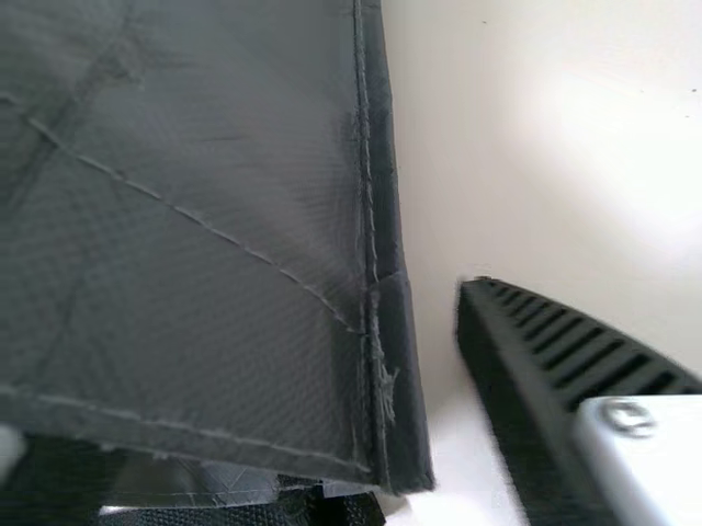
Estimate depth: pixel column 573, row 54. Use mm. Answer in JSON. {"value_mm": 146}
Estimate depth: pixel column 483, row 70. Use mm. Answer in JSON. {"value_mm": 163}
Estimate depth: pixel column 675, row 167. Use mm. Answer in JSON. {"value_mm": 120}
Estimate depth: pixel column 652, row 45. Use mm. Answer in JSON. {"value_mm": 134}
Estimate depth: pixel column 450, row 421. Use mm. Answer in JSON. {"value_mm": 129}
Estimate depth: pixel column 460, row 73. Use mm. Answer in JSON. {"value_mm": 168}
